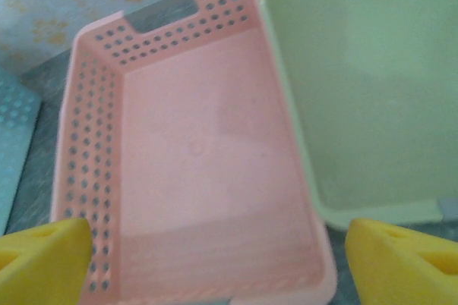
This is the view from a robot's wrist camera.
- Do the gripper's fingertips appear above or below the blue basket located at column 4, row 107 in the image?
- In the image, the gripper's fingertips are below the blue basket located at column 4, row 107.
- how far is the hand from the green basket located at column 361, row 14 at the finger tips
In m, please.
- I estimate 0.307 m.
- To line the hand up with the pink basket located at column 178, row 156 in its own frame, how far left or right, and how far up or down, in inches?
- It's 1.7 in left and 4.0 in down in the gripper's frame.
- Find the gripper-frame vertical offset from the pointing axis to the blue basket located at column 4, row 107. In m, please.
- In the gripper's own frame, the vertical correction needed to align with the blue basket located at column 4, row 107 is 0.082 m down.
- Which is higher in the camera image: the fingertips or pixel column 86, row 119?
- In the camera image, pixel column 86, row 119 appears higher than the fingertips.
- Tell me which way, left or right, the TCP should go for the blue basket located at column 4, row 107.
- Easy: left.
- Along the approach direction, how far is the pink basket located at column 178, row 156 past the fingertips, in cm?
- Around 20.2 cm forward.
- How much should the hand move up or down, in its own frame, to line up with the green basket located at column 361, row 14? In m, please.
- You'd move 0.036 m up.
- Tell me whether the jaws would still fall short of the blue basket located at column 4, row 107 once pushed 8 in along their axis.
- yep
